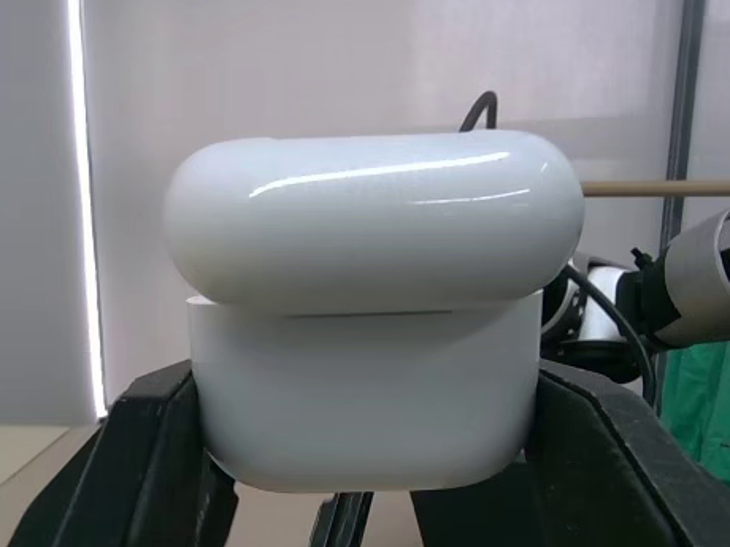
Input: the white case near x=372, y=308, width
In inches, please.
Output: Just about 1.9 in.
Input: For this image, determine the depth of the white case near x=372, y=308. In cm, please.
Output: Looks like 8.0 cm.
